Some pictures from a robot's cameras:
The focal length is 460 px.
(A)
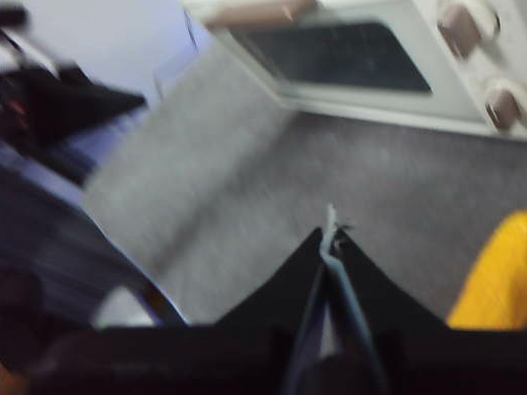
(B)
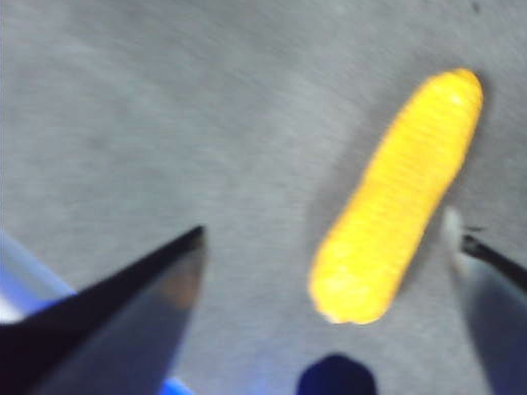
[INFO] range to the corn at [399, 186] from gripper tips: 3.3 inches
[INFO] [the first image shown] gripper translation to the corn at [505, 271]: 4.4 inches to the right; 4.1 inches down; 5.0 inches forward
